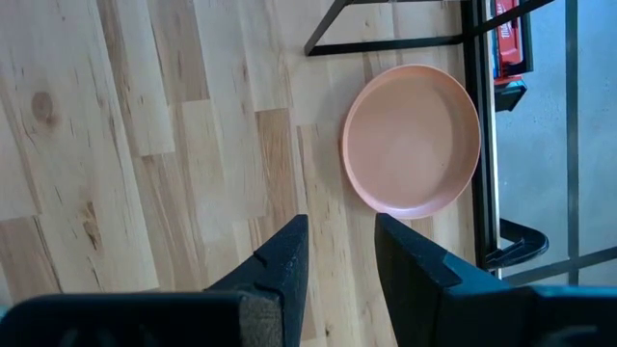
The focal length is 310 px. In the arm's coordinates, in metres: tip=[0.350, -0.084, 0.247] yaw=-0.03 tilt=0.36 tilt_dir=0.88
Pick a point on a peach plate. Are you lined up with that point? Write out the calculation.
Peach plate: at (411, 142)
Going straight down, the gripper lands at: (272, 173)
Gap right in the picture ~ 0.176 m
Gap up in the picture ~ 0.038 m
Picture right, in the arm's axes = (cos(yaw), sin(yaw)) = (cos(-0.03), sin(-0.03)) = (1.000, -0.030)
Picture up, in the arm's axes = (-sin(yaw), cos(yaw)) = (0.030, 1.000)
Move = gap right * picture right + gap up * picture up = 0.176 * (1.000, -0.030) + 0.038 * (0.030, 1.000) = (0.177, 0.033) m
Goal = tip + move = (0.350, -0.084) + (0.177, 0.033) = (0.527, -0.051) m
Distance to move = sqrt(0.177**2 + 0.033**2) = 0.180 m
Lined up (within 0.02 m)? 0.180 >= 0.02, so no
